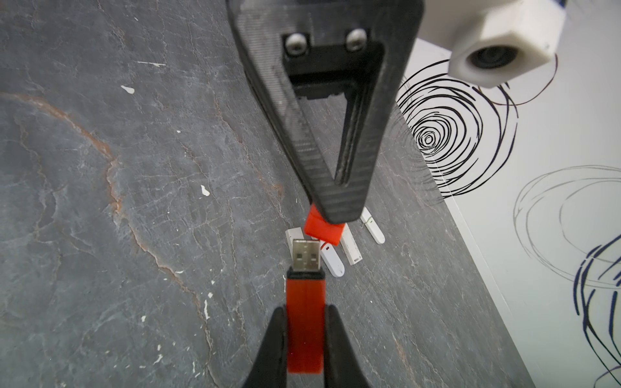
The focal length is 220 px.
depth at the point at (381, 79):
3.1 in
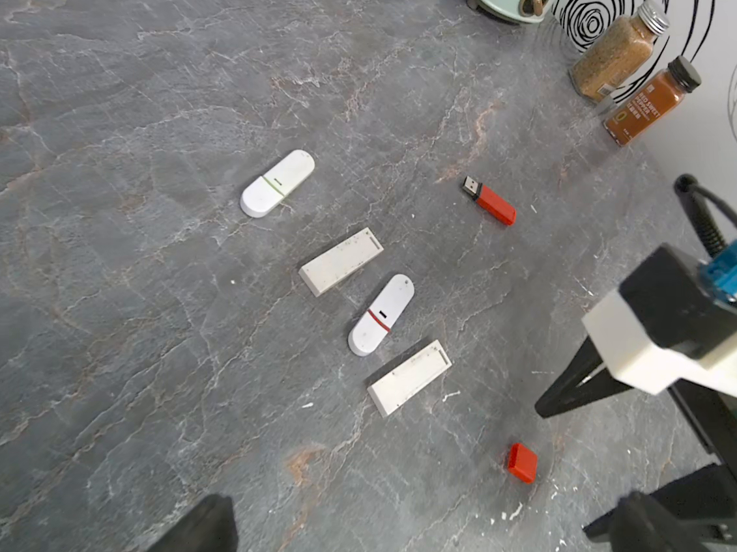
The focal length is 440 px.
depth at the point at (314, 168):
11.7 in
